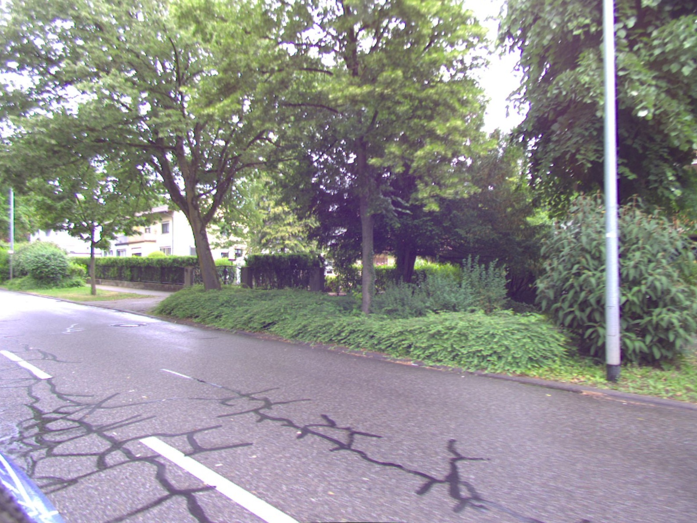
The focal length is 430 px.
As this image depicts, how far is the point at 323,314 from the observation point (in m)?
9.85

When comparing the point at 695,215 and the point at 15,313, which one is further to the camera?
the point at 15,313

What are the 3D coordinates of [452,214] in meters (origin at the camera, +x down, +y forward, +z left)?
(-1.33, 12.55, -3.02)

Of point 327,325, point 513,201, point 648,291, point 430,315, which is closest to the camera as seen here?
point 648,291

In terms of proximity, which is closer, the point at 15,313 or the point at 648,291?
the point at 648,291

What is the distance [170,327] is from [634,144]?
12205 millimetres

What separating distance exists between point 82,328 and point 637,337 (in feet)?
38.5

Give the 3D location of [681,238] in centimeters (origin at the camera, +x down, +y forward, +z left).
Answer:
(-34, 659, -513)

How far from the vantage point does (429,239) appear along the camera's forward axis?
13202mm

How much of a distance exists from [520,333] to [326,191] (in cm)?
910

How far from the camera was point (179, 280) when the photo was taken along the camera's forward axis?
939 inches

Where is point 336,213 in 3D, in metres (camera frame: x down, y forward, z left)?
(-1.56, 14.43, 0.39)

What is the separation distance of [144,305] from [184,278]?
5.59 metres

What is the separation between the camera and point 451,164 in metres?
7.69

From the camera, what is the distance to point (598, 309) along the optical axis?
21.8 ft

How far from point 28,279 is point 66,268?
2.33 metres

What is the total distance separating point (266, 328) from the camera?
10.7m

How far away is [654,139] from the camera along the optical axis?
322 inches

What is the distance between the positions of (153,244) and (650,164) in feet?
171

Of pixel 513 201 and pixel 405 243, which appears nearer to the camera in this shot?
pixel 513 201

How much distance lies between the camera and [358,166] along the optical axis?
1156 centimetres

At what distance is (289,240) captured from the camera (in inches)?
995

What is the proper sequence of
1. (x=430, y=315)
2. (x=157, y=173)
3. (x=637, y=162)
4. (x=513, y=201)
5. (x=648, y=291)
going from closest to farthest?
(x=648, y=291)
(x=430, y=315)
(x=637, y=162)
(x=513, y=201)
(x=157, y=173)
